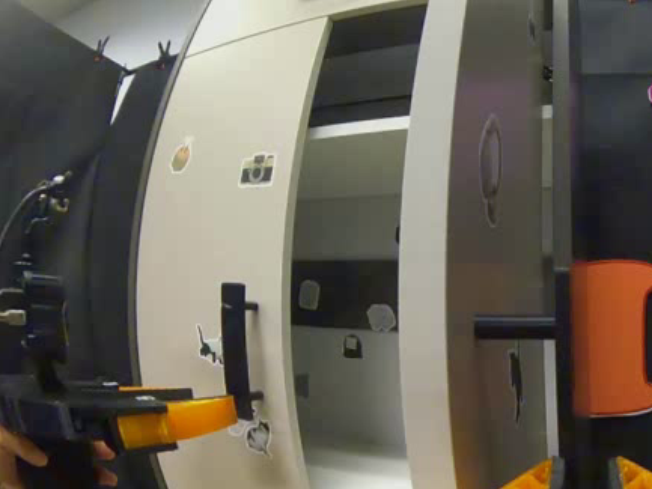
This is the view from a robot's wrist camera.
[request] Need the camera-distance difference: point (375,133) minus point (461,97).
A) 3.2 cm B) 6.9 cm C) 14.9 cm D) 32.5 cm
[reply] D
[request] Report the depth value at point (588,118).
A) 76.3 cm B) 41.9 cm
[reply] A
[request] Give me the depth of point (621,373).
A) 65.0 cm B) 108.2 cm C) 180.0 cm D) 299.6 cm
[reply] A
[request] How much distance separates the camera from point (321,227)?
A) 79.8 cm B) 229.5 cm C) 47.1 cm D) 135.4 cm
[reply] A
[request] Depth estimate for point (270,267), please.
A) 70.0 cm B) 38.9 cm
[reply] B
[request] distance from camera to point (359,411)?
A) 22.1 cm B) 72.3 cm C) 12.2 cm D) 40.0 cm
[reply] B
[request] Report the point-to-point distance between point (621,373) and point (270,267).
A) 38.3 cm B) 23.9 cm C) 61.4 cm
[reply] C
